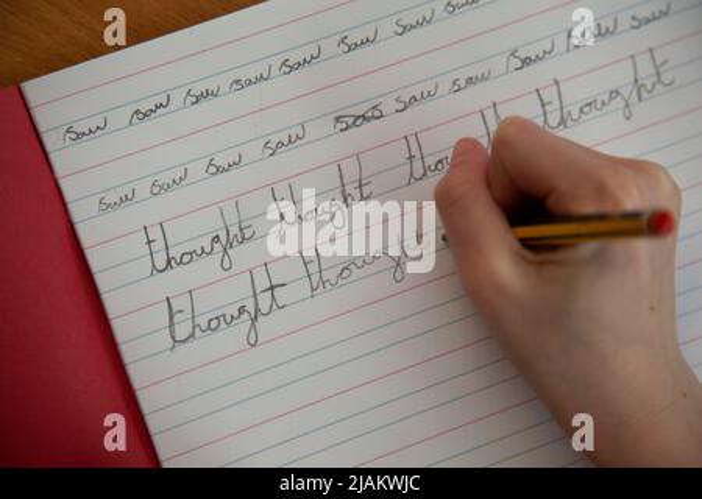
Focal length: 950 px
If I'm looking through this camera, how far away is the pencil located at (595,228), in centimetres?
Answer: 32.2 centimetres
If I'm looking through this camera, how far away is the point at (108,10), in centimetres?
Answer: 41.4 centimetres
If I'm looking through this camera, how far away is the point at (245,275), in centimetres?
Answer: 41.6 centimetres
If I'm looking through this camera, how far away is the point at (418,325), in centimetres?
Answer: 41.7 centimetres
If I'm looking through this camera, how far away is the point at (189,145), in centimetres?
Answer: 41.7 centimetres
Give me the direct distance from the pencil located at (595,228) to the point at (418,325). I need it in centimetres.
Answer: 11.7 centimetres
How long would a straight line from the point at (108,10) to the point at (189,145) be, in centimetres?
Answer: 6.9 centimetres
